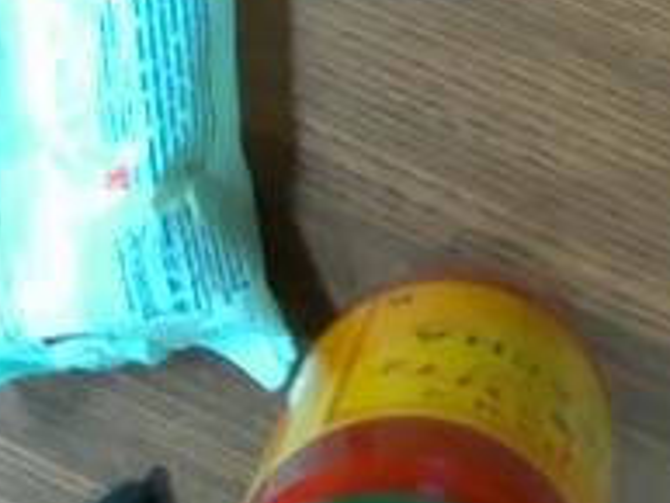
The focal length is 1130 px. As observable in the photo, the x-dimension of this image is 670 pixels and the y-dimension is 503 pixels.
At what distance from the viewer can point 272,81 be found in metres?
0.257

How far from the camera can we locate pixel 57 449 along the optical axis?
0.275 m

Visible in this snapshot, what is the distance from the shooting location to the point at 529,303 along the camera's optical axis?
0.229 m

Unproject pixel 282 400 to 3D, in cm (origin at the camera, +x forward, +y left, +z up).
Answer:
(26.4, 1.0, -3.3)

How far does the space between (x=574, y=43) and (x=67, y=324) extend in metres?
0.122

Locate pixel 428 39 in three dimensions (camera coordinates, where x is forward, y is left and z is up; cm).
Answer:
(25.0, -2.2, 4.8)

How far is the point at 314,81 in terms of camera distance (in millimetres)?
255

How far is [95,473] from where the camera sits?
0.899 feet

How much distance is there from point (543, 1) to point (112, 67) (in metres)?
0.093

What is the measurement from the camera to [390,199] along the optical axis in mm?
255

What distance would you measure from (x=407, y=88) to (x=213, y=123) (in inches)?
1.77

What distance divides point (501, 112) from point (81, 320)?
9.8 cm

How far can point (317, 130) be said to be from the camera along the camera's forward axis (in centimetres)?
25.6

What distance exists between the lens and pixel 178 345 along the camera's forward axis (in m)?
0.248

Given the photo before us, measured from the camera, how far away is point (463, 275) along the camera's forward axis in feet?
0.831

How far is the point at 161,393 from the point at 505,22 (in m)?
0.115

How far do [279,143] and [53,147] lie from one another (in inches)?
2.01

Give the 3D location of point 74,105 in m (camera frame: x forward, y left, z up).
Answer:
(0.229, 0.050, 0.029)
